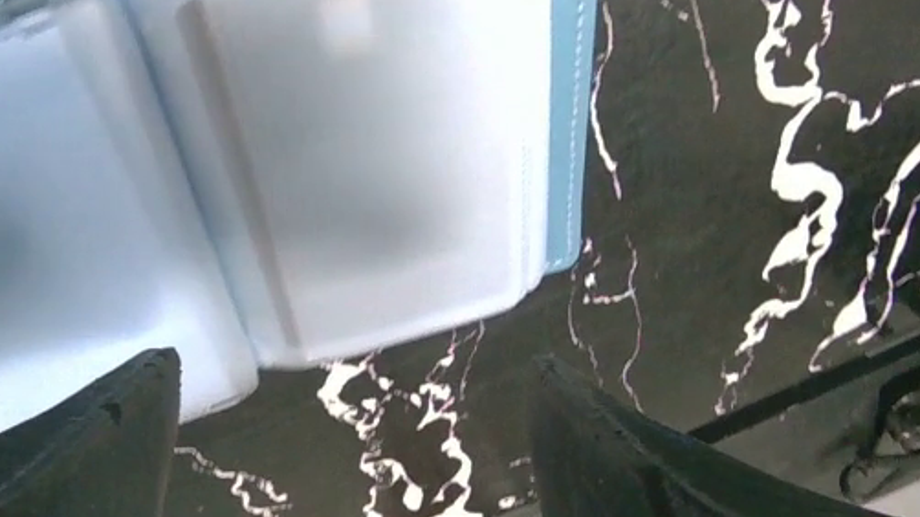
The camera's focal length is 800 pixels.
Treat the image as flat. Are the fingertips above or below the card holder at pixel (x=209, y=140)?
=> Below.
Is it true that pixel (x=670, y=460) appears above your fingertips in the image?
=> No.
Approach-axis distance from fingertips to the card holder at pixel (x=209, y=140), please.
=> 25 mm.
